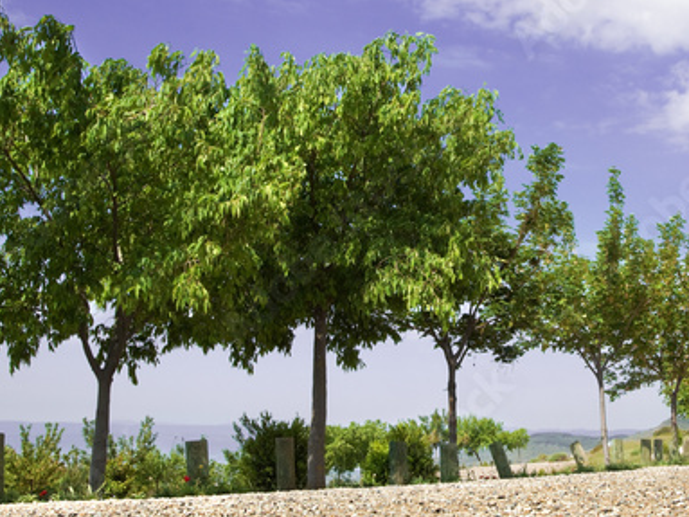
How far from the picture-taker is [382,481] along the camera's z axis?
22419 mm

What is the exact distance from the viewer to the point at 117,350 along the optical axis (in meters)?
21.1

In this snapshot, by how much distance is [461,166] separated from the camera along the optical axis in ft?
71.2

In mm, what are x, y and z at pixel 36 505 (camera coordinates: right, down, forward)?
(-4466, 3703, 13633)

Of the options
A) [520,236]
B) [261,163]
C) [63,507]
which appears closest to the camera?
[63,507]

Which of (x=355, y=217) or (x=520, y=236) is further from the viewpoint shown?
(x=520, y=236)

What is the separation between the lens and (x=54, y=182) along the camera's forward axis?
69.5 feet

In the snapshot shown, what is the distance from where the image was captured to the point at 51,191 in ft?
69.5

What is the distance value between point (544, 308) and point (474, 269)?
675 centimetres

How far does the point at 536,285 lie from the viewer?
26.3 metres

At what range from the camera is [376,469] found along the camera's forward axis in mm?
22724

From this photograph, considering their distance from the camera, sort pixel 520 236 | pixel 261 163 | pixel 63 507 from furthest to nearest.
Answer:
pixel 520 236, pixel 261 163, pixel 63 507

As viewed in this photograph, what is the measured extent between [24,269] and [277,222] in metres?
5.78

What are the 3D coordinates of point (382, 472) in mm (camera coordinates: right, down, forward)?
(1186, 5784, 22683)

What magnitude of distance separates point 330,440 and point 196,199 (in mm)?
9675

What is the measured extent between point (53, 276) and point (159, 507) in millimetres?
9560

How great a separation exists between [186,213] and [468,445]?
2069 cm

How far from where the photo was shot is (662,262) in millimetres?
30946

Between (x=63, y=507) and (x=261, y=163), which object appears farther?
(x=261, y=163)

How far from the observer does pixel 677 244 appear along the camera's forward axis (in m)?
32.3

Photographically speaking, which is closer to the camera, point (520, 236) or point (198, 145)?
point (198, 145)

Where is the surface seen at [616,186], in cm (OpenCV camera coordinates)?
(1089, -287, 3140)

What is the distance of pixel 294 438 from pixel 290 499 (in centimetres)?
835
